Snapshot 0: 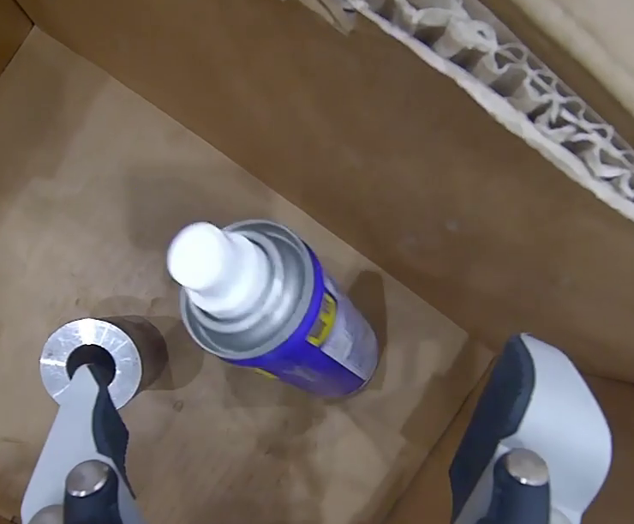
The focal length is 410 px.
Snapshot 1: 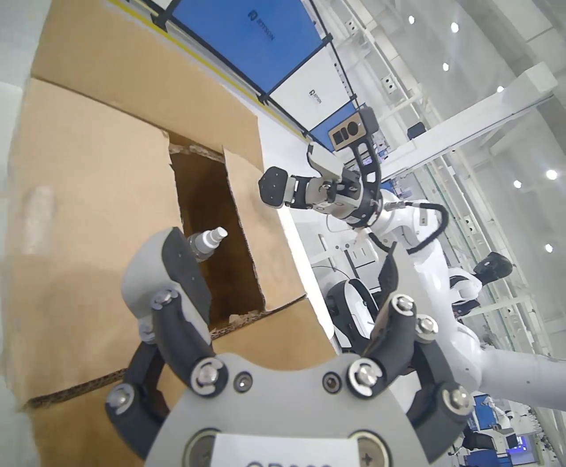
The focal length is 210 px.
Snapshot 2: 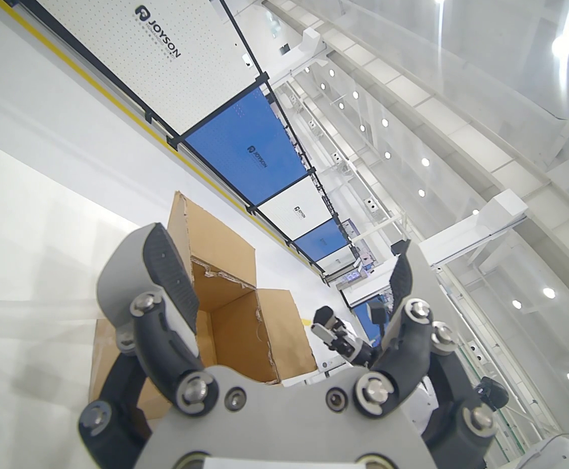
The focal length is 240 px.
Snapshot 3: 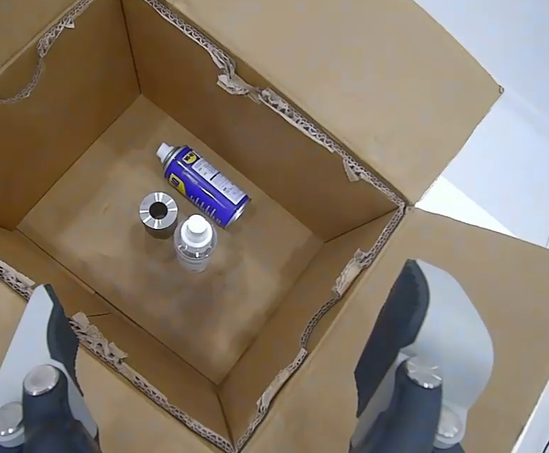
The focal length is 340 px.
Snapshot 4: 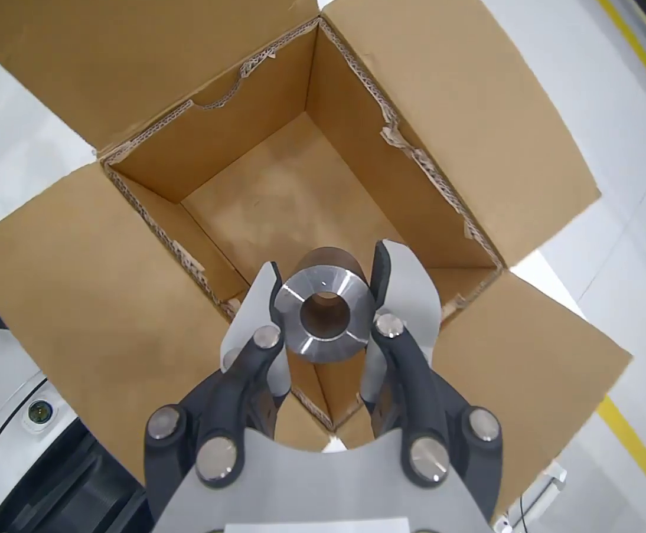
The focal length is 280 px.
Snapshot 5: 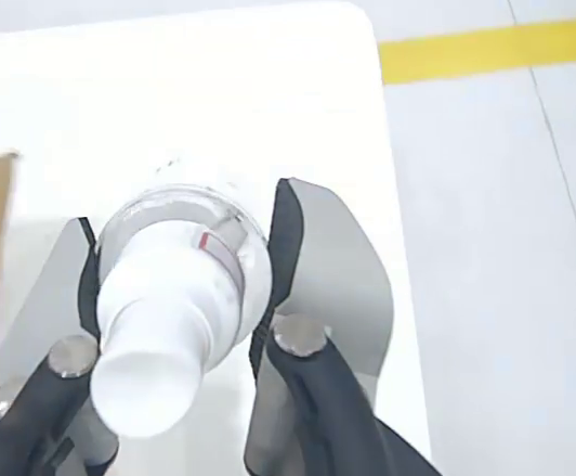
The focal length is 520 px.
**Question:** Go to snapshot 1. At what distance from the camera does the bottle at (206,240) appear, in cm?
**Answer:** 27.5

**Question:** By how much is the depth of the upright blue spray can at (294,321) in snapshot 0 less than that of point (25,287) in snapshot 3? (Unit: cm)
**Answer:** 9.3

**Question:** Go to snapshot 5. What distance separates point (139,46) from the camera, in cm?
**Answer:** 40.0

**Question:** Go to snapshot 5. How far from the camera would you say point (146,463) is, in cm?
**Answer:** 34.9

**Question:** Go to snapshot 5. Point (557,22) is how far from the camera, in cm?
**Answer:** 111.7

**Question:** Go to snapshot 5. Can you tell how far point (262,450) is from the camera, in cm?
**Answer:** 9.7

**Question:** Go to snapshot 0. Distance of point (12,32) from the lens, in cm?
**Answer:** 19.3

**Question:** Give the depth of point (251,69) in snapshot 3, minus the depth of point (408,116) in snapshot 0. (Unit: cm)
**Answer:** 18.2

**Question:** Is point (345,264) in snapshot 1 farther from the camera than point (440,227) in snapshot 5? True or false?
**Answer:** true

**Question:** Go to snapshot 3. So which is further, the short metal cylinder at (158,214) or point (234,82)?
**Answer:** short metal cylinder at (158,214)

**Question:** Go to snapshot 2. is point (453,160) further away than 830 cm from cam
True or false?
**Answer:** false

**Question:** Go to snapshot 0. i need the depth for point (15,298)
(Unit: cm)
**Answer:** 20.3

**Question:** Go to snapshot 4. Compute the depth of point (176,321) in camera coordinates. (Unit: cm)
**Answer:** 22.3

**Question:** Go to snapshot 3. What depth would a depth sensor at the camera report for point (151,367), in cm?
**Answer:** 25.4

